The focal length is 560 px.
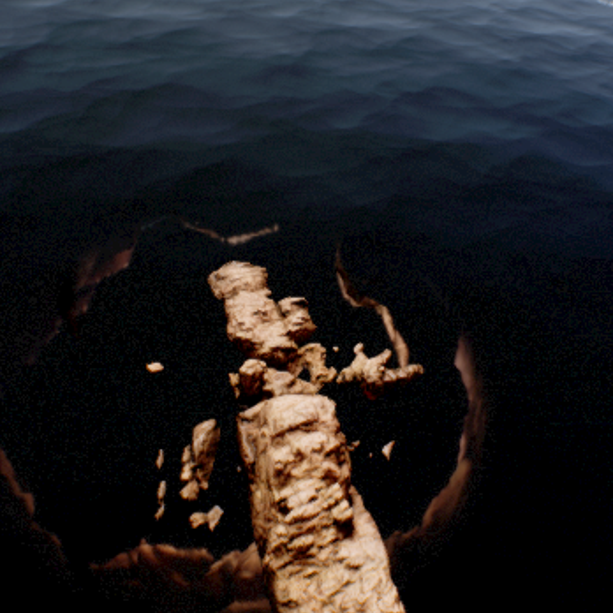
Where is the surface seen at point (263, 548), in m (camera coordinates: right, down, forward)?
(-1.24, 6.95, 17.12)

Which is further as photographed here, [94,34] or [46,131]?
[94,34]

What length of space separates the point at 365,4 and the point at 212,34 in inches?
738

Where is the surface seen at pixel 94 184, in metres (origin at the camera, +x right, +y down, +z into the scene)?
(-10.90, -6.38, 28.76)

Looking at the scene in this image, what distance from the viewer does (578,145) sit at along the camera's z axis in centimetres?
3806

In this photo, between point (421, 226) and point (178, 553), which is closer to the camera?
point (178, 553)

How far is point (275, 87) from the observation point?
3883 cm

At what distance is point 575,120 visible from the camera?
4074 cm

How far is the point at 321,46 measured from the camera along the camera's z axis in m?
45.0

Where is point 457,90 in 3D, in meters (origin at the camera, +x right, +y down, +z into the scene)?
(11.65, -16.78, 42.03)

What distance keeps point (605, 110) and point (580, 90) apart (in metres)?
3.34

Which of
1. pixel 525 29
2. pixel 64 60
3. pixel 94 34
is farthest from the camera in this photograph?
pixel 525 29

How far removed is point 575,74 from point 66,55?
41.4m

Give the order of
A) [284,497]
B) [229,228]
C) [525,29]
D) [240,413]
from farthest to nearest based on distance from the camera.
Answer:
[525,29] > [229,228] > [240,413] > [284,497]

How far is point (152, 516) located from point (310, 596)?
5.36 metres

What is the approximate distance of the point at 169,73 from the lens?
38.4 meters

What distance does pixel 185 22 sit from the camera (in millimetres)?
45228

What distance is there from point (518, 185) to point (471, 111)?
31.0ft

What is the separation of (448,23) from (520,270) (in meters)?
36.2

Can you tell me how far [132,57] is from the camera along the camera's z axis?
3956cm

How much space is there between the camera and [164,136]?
1285 inches

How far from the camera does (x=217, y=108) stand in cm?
3576

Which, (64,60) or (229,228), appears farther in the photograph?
(64,60)
